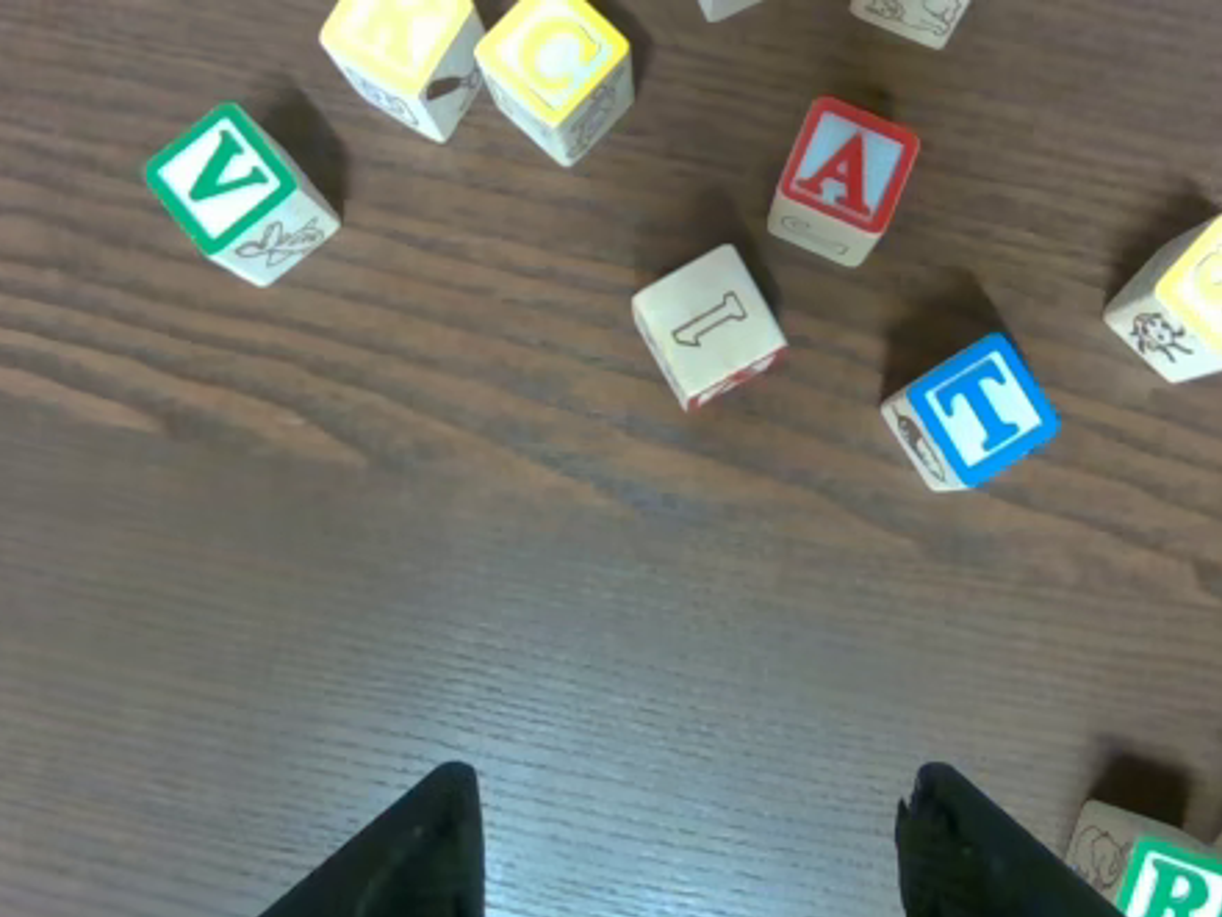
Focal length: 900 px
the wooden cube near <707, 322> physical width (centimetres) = 3.1
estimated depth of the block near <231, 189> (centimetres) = 22.6
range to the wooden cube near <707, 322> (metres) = 0.227
